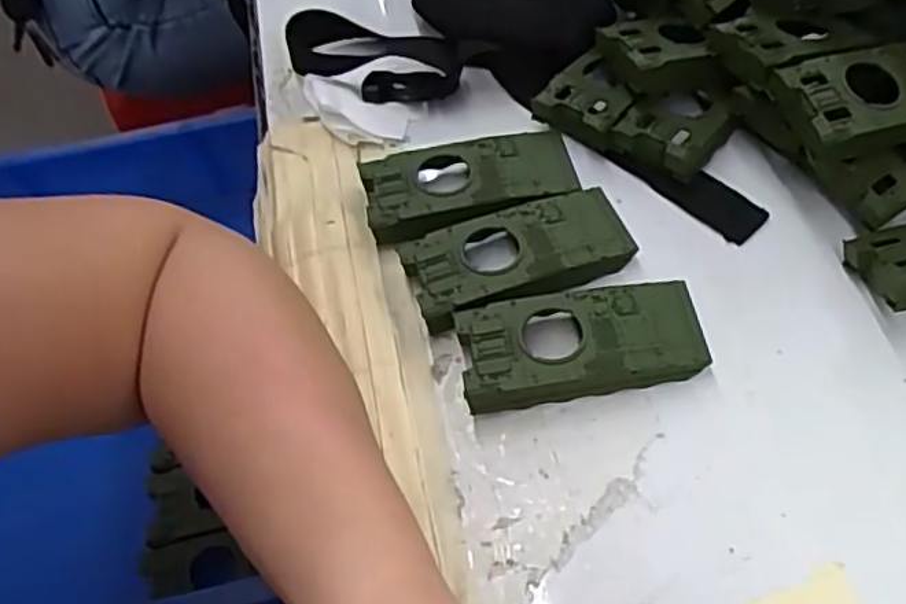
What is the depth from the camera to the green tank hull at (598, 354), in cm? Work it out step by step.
Edge pixels: (462, 377), (704, 335)
Actual span across the line of sight ≈ 10.7 cm
Span in the image = sqrt((704 - 462)^2 + (377 - 335)^2) = 246 px
Focal length ≈ 790 px
Distance from the camera = focal length * actual span / span in the image = 790 * 10.7 / 246 = 34.4 cm
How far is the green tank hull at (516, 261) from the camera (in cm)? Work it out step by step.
Edge pixels: (415, 294), (622, 222)
Actual span across the line of sight ≈ 10.3 cm
Span in the image = sqrt((622 - 415)^2 + (294 - 222)^2) = 219 px
Distance from the camera = focal length * actual span / span in the image = 790 * 10.3 / 219 = 37.2 cm
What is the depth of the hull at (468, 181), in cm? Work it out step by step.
Edge pixels: (366, 210), (568, 152)
Actual span across the line of sight ≈ 10.5 cm
Span in the image = sqrt((568 - 366)^2 + (210 - 152)^2) = 210 px
Distance from the camera = focal length * actual span / span in the image = 790 * 10.5 / 210 = 39.5 cm
